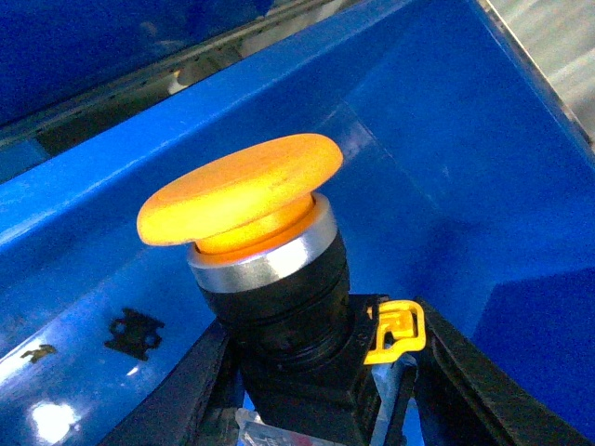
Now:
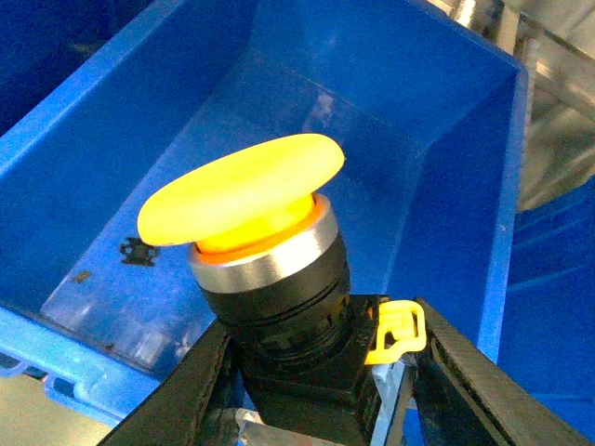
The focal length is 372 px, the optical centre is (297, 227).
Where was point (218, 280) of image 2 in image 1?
moved
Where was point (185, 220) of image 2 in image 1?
moved
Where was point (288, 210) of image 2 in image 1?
moved
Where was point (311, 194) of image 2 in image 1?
moved
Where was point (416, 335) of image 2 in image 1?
on the gripper
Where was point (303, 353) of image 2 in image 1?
moved
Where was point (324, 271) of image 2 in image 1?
moved
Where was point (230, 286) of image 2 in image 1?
moved
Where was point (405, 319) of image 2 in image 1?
on the gripper
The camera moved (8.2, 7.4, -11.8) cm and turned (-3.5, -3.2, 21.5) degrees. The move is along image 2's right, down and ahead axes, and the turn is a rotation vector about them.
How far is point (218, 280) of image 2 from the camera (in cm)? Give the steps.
Same point in image 1: it moved, so can't triangulate
Depth ≈ 7.0 cm
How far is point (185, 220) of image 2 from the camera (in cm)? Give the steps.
Same point in image 1: it moved, so can't triangulate
Depth ≈ 6.4 cm
